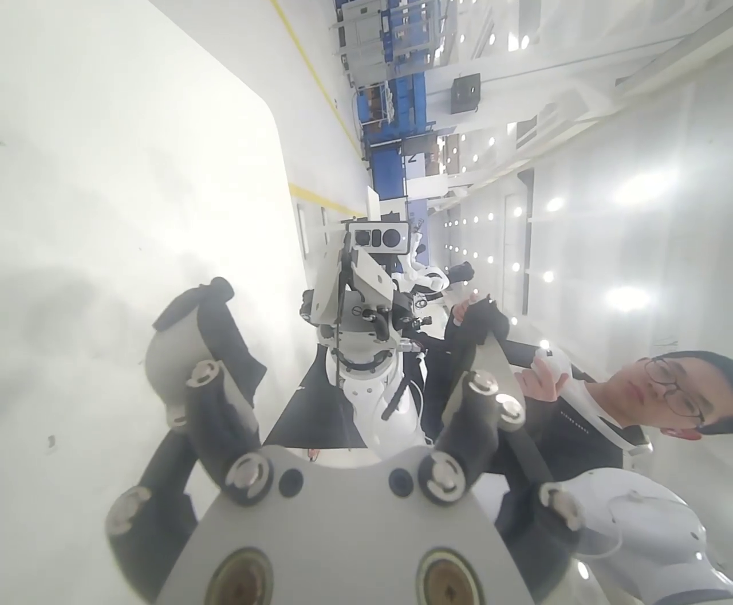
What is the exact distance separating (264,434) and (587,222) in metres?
9.308

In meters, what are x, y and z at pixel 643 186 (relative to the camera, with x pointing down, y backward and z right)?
(-2.641, -5.904, 6.733)

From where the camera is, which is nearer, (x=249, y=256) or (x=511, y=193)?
(x=249, y=256)

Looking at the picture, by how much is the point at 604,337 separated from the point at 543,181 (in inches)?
185.06

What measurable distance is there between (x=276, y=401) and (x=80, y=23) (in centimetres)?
51.9

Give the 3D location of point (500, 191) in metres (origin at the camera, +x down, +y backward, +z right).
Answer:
(-3.383, -7.883, 4.578)

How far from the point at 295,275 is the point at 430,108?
717.7 centimetres

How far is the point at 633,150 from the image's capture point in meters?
5.995

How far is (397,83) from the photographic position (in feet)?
17.242

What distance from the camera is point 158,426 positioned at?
26.1 centimetres

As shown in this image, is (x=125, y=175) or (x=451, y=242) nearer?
(x=125, y=175)

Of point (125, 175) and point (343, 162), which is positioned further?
point (343, 162)

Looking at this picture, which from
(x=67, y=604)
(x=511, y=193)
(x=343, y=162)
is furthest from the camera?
(x=511, y=193)

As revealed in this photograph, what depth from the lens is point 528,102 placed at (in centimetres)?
609.9

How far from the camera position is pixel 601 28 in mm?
5393

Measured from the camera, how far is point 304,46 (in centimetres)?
270.4

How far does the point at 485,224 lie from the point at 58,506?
30.912 ft

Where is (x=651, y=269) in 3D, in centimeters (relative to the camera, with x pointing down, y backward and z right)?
(-72.6, -596.1, 698.4)

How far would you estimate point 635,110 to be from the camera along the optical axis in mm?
5960

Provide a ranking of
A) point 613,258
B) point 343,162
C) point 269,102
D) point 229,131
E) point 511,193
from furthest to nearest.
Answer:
point 511,193 → point 613,258 → point 343,162 → point 269,102 → point 229,131

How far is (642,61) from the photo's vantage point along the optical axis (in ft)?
18.066

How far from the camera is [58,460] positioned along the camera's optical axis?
7.35 inches

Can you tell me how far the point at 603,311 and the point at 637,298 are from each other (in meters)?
0.742
